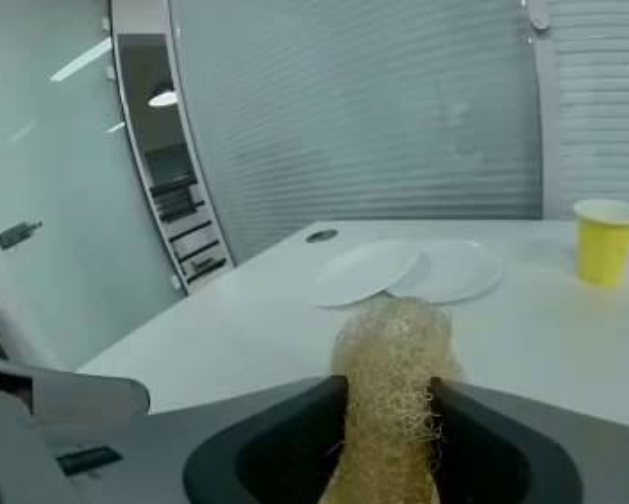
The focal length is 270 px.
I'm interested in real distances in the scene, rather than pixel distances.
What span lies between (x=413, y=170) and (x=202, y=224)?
6.926 ft

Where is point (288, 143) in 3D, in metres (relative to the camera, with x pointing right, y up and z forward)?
(-0.076, 0.281, 0.694)

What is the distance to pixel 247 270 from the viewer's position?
485mm

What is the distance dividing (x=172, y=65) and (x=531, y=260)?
126.4cm

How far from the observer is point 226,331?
32.6cm

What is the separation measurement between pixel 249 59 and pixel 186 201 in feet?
5.773

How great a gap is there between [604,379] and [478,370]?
0.094 meters

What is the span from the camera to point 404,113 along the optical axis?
0.468 metres

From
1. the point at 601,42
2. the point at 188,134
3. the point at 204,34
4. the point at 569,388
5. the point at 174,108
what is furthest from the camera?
the point at 174,108

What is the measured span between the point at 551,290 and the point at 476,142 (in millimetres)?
322

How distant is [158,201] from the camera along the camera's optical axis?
6.621ft

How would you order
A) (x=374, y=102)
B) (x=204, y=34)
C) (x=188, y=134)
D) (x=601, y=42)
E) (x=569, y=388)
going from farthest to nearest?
(x=188, y=134) > (x=204, y=34) > (x=374, y=102) > (x=601, y=42) > (x=569, y=388)

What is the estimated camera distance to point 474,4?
0.975 feet

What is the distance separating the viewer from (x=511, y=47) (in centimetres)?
29.3

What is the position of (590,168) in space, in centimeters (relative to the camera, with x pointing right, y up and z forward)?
(44.8, 14.0, 28.5)

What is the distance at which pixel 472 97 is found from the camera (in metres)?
0.374

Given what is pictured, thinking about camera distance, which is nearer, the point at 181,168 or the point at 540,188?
the point at 540,188

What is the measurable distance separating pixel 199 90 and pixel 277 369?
0.972 m

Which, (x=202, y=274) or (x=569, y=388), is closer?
(x=569, y=388)

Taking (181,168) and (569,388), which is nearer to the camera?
(569,388)

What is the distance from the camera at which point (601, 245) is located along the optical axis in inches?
6.25

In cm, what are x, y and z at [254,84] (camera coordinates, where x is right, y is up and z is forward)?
(-18.3, 45.1, 68.6)

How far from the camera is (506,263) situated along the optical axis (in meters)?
0.265
